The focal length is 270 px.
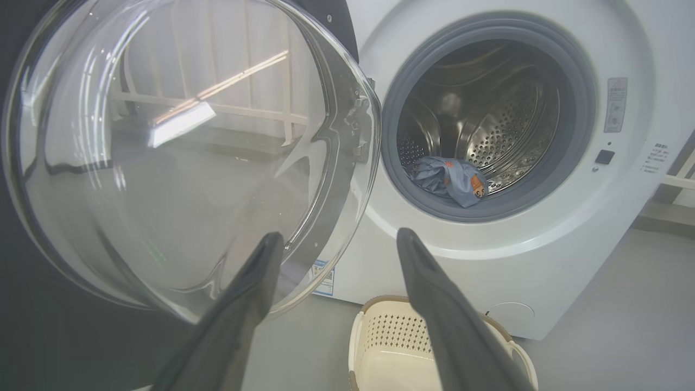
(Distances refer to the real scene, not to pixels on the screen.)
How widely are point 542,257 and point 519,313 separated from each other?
0.15 metres

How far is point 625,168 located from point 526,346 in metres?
0.42

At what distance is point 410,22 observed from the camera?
358 mm

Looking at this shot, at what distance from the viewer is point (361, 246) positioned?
1.756ft

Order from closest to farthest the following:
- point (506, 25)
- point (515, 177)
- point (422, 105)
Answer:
1. point (506, 25)
2. point (515, 177)
3. point (422, 105)

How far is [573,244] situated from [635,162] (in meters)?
0.16

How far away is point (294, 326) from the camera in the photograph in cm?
57.8

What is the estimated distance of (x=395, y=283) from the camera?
22.19 inches

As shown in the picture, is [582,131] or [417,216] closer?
[582,131]

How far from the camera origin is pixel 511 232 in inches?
18.70

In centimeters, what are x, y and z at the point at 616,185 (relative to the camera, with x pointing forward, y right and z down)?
(39.0, 42.0, -0.7)

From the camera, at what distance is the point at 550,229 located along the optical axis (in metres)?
0.45

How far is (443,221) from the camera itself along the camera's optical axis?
1.628 ft

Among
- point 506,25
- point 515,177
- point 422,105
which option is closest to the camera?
point 506,25

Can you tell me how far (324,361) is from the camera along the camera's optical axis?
517mm

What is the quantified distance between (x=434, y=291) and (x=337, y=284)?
0.56 metres

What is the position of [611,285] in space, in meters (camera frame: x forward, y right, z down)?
(0.759, 0.805, 0.291)

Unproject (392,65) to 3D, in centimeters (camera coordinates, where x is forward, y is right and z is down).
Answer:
(39.0, 6.9, -18.6)

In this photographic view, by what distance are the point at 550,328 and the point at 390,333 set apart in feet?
1.12

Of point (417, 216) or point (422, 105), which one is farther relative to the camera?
point (422, 105)

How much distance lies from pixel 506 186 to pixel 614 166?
0.15 meters

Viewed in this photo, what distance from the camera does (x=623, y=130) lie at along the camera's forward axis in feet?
1.19
